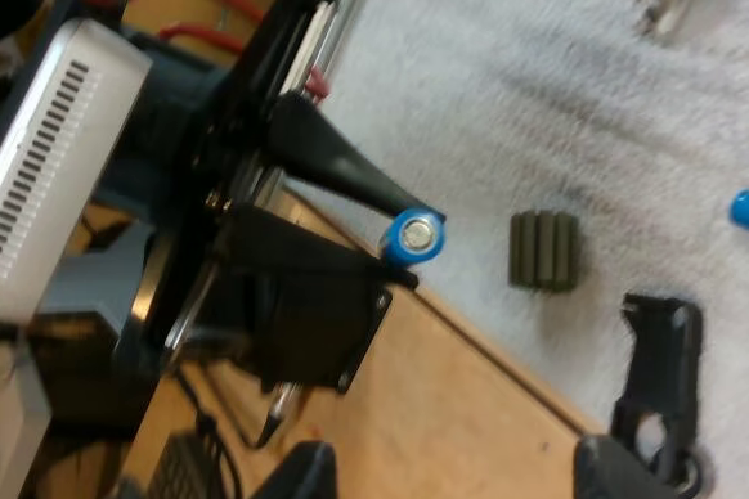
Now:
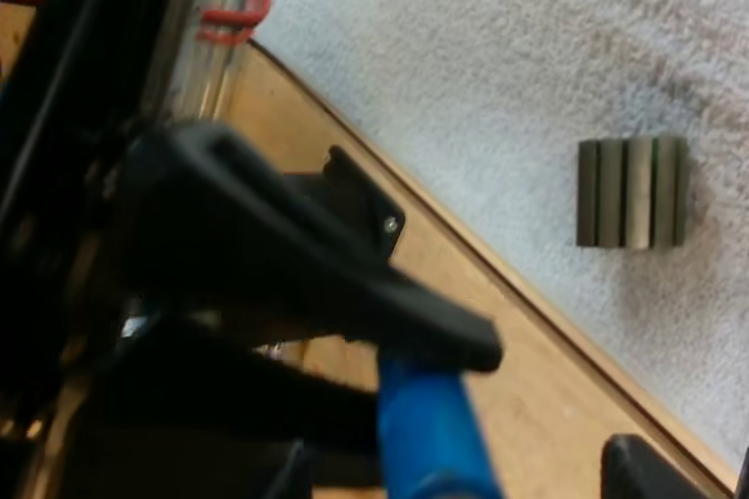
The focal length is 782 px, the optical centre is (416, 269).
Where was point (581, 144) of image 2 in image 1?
[511, 218]
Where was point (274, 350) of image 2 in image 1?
[277, 412]
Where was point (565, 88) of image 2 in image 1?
[506, 199]
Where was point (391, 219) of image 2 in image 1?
[381, 297]
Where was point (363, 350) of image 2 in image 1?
[351, 405]
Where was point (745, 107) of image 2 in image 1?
[612, 199]
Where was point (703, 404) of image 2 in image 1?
[591, 393]
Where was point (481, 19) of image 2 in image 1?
[454, 161]
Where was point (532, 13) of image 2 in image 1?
[486, 156]
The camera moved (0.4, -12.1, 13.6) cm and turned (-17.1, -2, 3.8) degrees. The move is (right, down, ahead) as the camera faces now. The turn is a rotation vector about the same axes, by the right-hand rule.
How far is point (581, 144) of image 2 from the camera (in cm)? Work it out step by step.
Same point in image 1: (511, 218)
Lens distortion: small
Without the rotation = (511, 218) rotated by (17.1, 2, -3.8) degrees = (535, -37)
Parallax in y = -37 - 144 = -181 px
Pixels from centre = -37 - 269 = -306 px
Depth = (focal length * move down - pixels from centre * move ahead) / parallax = (782 * (-12.1) - (-306) * 13.6) / (-181) = (-9462.2 - (-4161.6)) / (-181) = -5300.6 / (-181) = 29.3 cm
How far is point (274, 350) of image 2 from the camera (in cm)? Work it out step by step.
Same point in image 1: (277, 412)
Lens distortion: small
Without the rotation = (277, 412) rotated by (17.1, 2, -3.8) degrees = (308, 185)
Parallax in y = 185 - 350 = -165 px
Pixels from centre = 185 - 269 = -84 px
Depth = (focal length * move down - pixels from centre * move ahead) / parallax = (782 * (-12.1) - (-84) * 13.6) / (-165) = (-9462.2 - (-1142.4)) / (-165) = -8319.8 / (-165) = 50.4 cm
